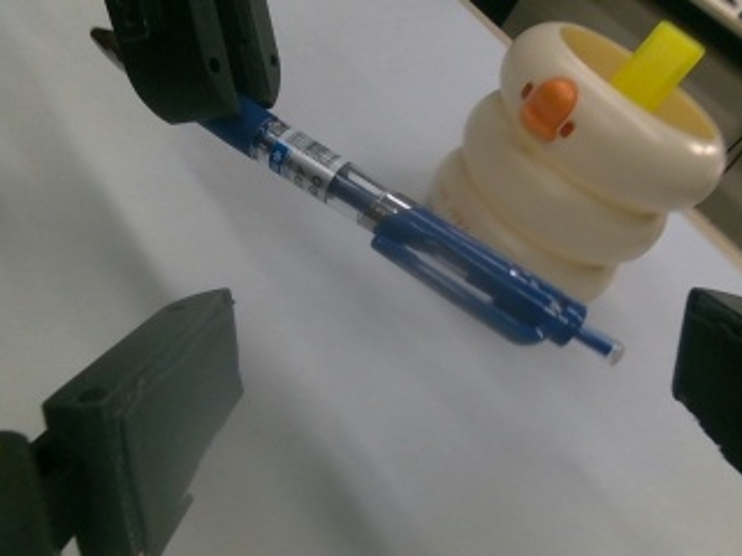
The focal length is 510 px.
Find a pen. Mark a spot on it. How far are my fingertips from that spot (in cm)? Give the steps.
Where the fingertips would meet: pixel (451, 306), depth ≈ 11.2 cm
Pen: pixel (483, 283), depth ≈ 10.8 cm
Forward = object depth - fingertip depth = 10.8 - 11.2 = -0.4 cm
Right of the fingertips ≈ 0.7 cm
Down from the fingertips ≈ -0.5 cm
Total distance = √(forward² + right² + down²) = √((-0.4)² + 0.7² + (-0.5)²) = 0.9 cm
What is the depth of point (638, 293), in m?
0.293
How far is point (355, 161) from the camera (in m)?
0.256
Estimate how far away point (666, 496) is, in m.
0.199
